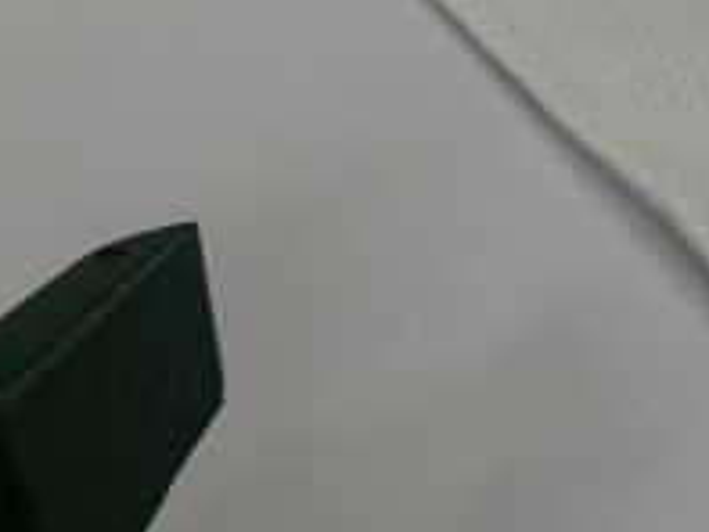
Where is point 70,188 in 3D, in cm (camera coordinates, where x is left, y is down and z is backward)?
(7.1, -2.0, -21.6)

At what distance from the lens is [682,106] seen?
23.9 centimetres

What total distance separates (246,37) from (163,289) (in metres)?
0.180

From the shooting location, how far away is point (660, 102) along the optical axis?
0.240m

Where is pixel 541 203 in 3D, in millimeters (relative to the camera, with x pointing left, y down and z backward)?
(-54, -18, -217)

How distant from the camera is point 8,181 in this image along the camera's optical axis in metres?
0.217

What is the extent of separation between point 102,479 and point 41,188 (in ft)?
0.502

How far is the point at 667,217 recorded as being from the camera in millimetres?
212

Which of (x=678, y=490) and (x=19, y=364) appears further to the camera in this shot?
(x=678, y=490)

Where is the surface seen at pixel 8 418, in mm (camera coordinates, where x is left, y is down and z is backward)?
(28, 13, -69)

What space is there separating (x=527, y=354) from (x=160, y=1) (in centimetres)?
16.4

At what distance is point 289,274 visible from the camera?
0.201m

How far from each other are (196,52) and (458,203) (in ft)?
0.311

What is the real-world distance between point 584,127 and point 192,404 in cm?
17.6

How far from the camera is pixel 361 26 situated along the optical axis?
0.259 m

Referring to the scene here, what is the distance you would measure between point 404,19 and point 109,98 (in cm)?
9.5

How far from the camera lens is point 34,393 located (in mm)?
71

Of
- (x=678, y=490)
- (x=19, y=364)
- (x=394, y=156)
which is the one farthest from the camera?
(x=394, y=156)

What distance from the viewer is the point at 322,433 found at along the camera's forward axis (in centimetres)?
17.7

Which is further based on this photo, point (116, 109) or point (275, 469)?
point (116, 109)

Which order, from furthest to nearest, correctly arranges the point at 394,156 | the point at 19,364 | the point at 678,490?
1. the point at 394,156
2. the point at 678,490
3. the point at 19,364

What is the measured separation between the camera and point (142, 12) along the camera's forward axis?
258mm

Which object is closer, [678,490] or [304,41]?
[678,490]
